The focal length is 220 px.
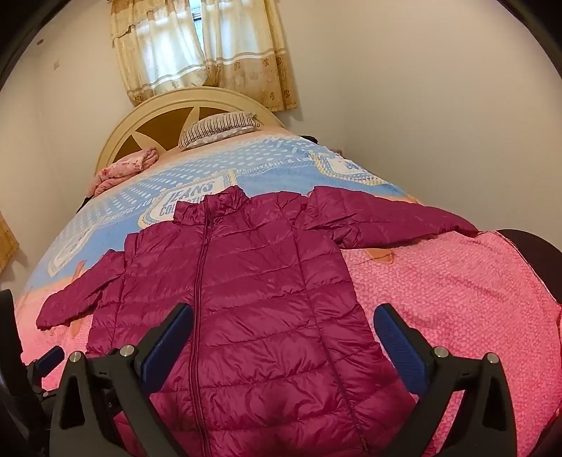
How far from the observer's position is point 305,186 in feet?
1.803

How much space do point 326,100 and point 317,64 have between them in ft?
1.227

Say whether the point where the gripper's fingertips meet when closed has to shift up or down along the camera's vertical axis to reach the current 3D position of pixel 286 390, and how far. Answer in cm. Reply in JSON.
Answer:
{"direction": "down", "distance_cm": 10.0}

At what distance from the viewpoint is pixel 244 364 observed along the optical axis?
0.190 metres

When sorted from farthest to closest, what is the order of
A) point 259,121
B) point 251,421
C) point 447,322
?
point 259,121
point 447,322
point 251,421

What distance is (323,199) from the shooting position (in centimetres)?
37.4

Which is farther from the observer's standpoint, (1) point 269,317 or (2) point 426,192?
(2) point 426,192

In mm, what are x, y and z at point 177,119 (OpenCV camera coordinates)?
(-866, -1015, 1439)

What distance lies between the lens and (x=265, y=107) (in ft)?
5.229

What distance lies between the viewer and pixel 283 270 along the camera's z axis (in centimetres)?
28.4

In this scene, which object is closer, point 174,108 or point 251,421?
point 251,421

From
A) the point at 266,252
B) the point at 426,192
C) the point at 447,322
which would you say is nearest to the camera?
the point at 447,322

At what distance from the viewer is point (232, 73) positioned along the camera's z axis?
4.526ft

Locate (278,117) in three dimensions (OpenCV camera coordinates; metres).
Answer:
(-0.032, -1.128, 1.740)

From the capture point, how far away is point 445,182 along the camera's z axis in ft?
3.401

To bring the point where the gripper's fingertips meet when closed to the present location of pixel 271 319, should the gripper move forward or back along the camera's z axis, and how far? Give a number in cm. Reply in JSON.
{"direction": "forward", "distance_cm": 9.6}

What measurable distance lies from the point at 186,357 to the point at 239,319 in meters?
0.075

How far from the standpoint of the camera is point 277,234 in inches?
13.33

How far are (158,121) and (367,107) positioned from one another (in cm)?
171.7

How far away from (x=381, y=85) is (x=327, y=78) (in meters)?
0.643

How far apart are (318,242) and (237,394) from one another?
0.219m

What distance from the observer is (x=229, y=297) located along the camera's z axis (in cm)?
25.5

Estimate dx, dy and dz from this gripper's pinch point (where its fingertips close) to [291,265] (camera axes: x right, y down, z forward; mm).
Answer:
(10, -6, 157)

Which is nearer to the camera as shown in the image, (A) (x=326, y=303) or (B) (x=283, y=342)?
(B) (x=283, y=342)

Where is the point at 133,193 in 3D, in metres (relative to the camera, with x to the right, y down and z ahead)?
(-0.701, -0.233, 0.834)

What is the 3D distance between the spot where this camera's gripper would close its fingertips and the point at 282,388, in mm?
106

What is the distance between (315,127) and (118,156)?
1.864 metres
